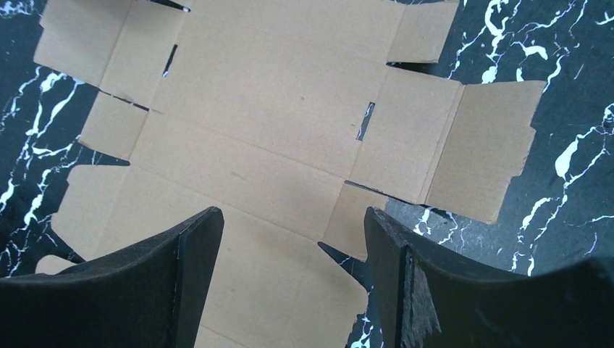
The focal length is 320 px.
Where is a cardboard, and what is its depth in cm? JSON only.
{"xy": [242, 144], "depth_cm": 24.7}
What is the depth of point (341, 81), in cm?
23.9
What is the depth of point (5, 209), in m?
0.28
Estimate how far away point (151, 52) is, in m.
0.27
